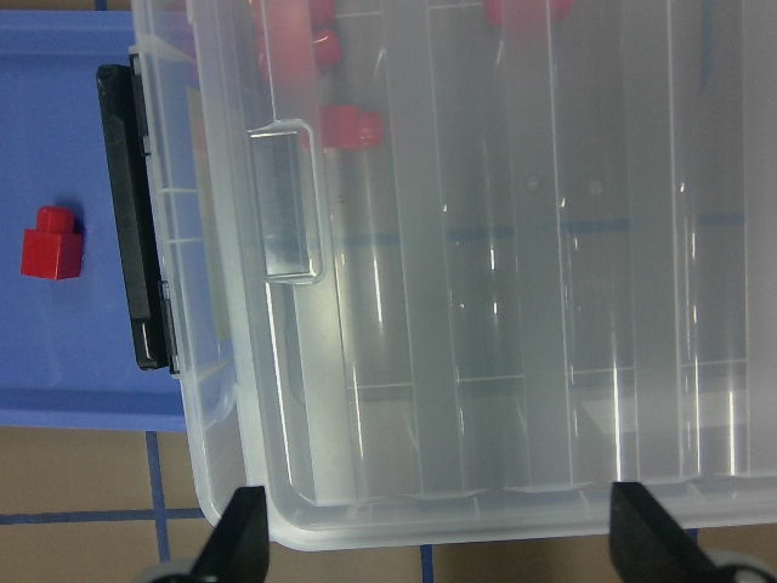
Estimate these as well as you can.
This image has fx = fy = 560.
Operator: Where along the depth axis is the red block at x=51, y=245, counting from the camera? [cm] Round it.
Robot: 45 cm
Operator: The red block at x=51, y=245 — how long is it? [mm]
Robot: 61 mm
